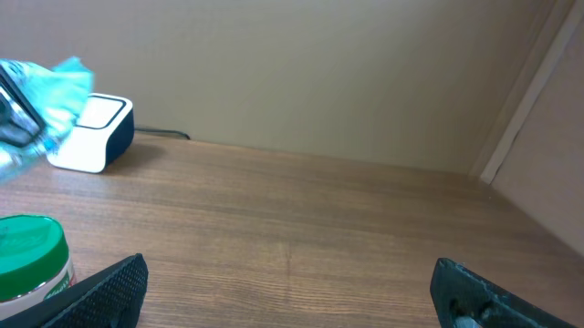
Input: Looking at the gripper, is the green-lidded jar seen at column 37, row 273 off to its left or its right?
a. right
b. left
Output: b. left
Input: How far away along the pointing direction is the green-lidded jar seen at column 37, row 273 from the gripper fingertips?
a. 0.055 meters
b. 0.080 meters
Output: b. 0.080 meters
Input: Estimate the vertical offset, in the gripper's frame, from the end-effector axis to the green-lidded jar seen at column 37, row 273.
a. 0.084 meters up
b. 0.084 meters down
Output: b. 0.084 meters down
